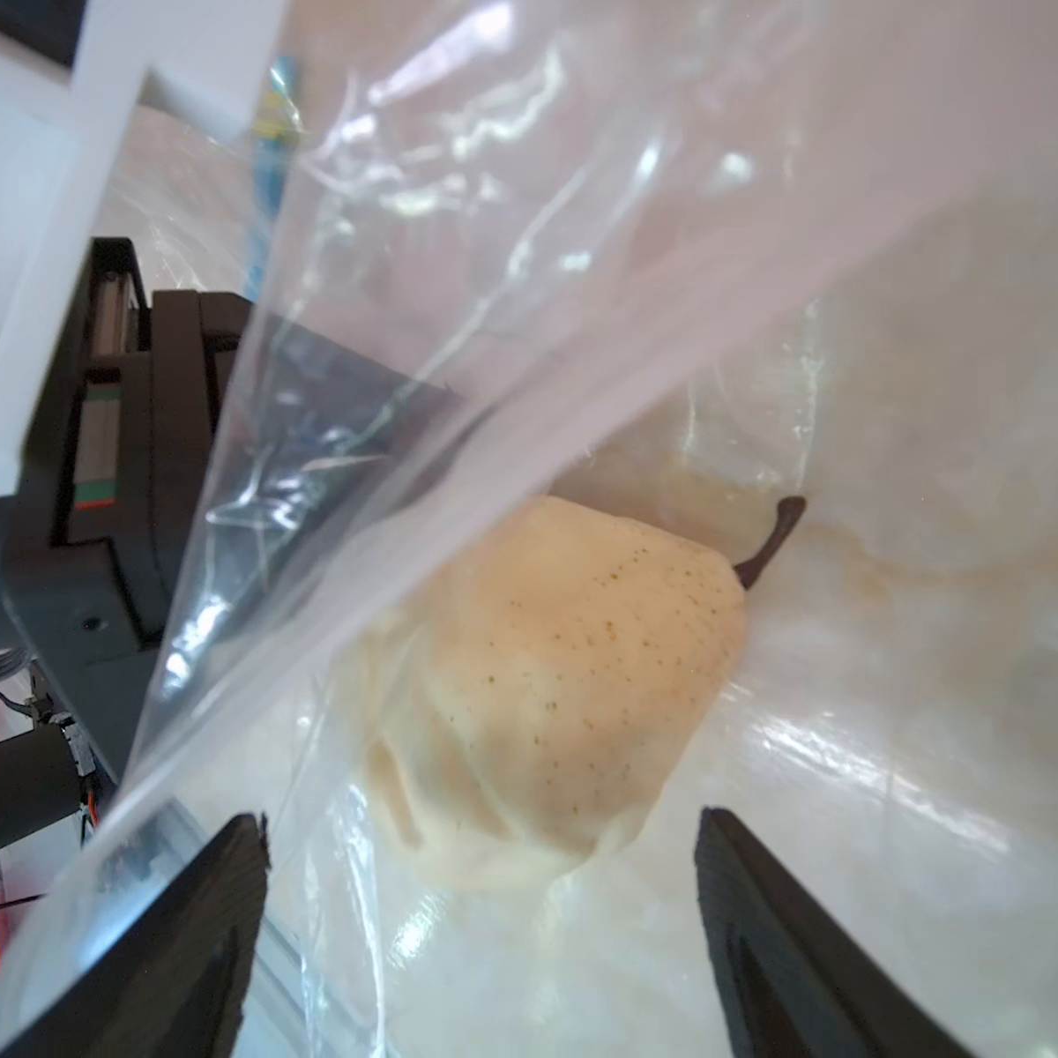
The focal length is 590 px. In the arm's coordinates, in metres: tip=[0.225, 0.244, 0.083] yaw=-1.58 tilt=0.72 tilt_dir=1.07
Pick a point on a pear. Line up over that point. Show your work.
Pear: pixel (559, 677)
Spot straight below the gripper: (508, 821)
Offset right in the image ≈ 0.004 m
Offset up in the image ≈ 0.022 m
Image right, in the arm's axes = (cos(yaw), sin(yaw)) = (cos(-1.58), sin(-1.58)) = (-0.009, -1.000)
Image up, in the arm's axes = (-sin(yaw), cos(yaw)) = (1.000, -0.009)
Move = offset right × image right + offset up × image up = 0.004 × (-0.009, -1.000) + 0.022 × (1.000, -0.009) = (0.022, -0.004) m
Goal = tip + move = (0.225, 0.244) + (0.022, -0.004) = (0.247, 0.240) m
Length of the move = √(0.022² + (-0.004)²) = 0.022 m
Lined up before moving (within 0.02 m)? 0.022 ≥ 0.02, so no
